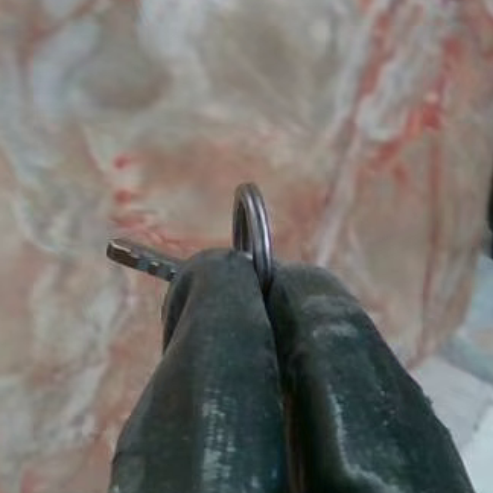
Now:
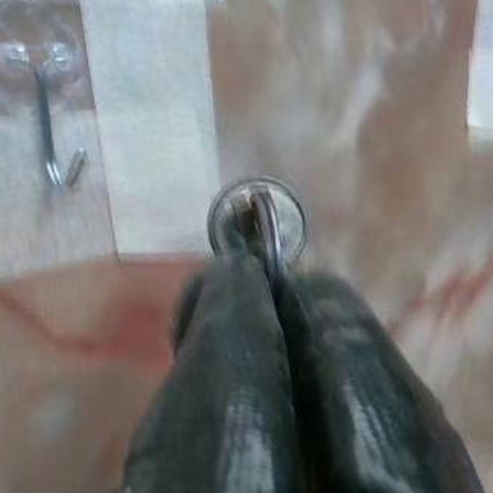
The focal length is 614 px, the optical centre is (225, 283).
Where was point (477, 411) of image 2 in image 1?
[230, 33]
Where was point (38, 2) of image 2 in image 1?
out of view
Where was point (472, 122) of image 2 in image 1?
out of view
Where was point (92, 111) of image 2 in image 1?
out of view
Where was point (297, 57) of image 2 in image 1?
out of view
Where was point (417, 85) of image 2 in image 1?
out of view
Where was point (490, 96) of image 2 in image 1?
out of view
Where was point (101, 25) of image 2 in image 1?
out of view
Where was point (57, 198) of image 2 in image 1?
out of view
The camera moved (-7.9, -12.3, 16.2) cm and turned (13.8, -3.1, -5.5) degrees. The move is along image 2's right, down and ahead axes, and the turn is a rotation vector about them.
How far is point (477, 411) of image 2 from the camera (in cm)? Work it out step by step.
In image 1: (230, 33)
Lens distortion: small
Without the rotation = (230, 33) rotated by (-13.8, 3.1, 5.5) degrees = (278, 195)
Shift in y = 195 − 411 = -216 px
Pixels from centre = 195 − 283 = -88 px
Depth = (focal length × move down − pixels from centre × move ahead) / shift = (614 × (-12.3) − (-88) × 16.2) / (-216) = (-7552.2 − (-1425.6)) / (-216) = -6126.6 / (-216) = 28.4 cm
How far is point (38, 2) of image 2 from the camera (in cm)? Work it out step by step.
In image 1: out of view, so can't triangulate
Depth by eye ≈ 12.2 cm
